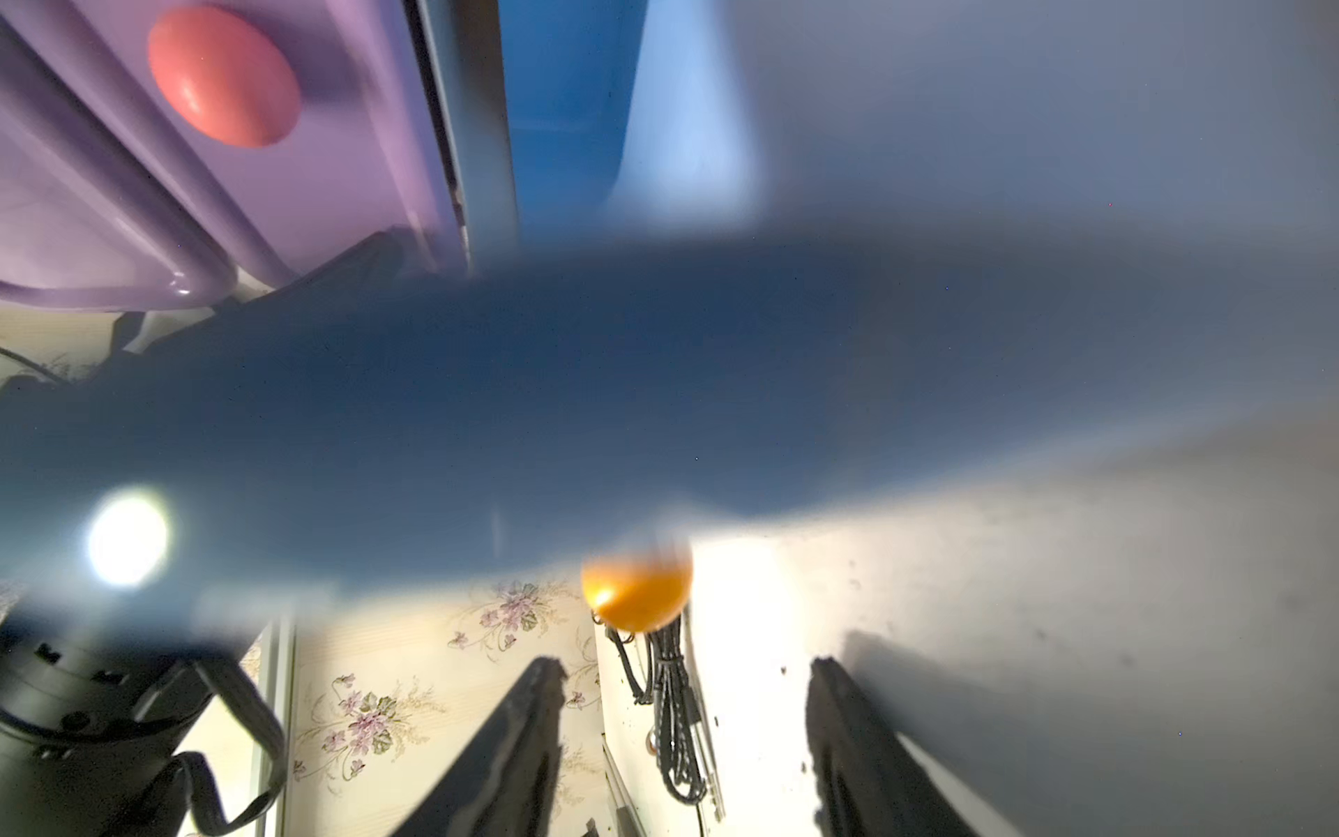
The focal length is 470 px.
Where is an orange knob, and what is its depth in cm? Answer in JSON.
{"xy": [225, 77], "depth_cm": 9.6}
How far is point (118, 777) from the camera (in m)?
0.136
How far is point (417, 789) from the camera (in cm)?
59.2
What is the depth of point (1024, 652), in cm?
5.9
